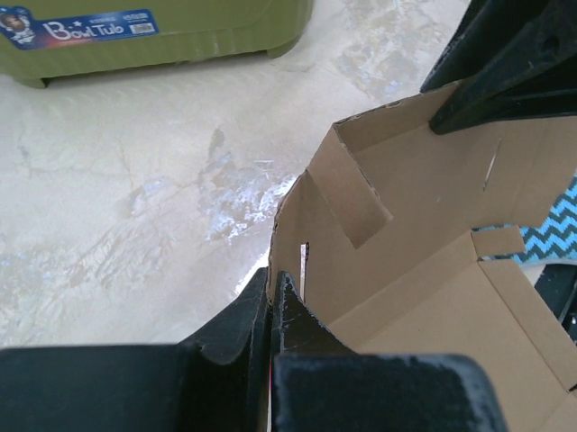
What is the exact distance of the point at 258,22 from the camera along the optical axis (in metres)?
0.322

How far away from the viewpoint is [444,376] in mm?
32

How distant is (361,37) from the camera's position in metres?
0.402

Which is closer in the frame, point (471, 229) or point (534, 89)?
point (534, 89)

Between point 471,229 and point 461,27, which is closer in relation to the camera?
point 461,27

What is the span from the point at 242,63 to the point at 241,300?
1.120ft

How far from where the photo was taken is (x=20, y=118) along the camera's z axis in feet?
1.154

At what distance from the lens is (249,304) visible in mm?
102

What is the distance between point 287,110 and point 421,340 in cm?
25.5

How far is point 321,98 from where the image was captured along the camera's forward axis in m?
0.375

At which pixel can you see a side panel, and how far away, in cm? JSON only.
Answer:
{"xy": [361, 180], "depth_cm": 12.4}

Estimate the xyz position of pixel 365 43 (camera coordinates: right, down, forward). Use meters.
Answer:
(0.082, -0.201, 0.399)

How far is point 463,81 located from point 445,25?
1.040ft

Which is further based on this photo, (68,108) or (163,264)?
(68,108)

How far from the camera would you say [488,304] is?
30.2 centimetres

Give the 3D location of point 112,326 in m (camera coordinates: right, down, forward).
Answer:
(-0.156, 0.092, 0.299)

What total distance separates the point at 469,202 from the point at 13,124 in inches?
17.05

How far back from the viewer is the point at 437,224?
0.871ft
